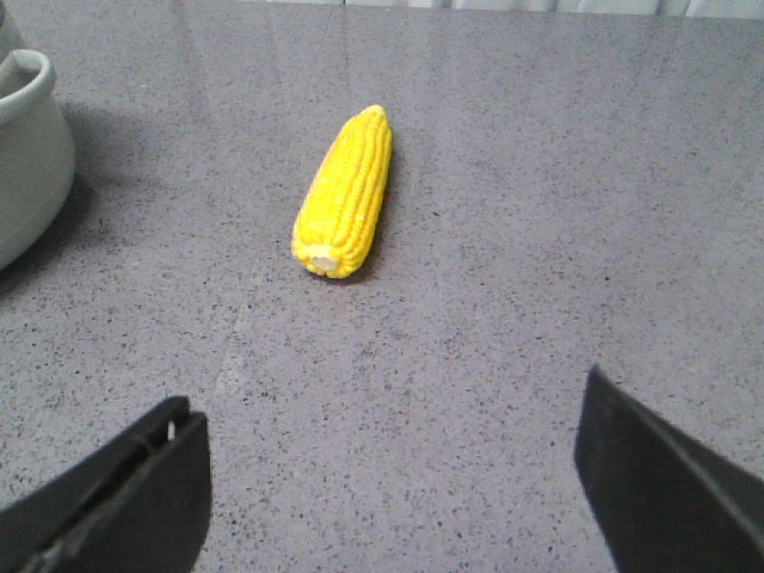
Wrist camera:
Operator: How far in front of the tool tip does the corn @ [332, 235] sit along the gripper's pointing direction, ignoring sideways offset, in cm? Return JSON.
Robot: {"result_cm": 24.7}
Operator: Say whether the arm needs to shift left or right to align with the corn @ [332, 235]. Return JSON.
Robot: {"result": "left"}
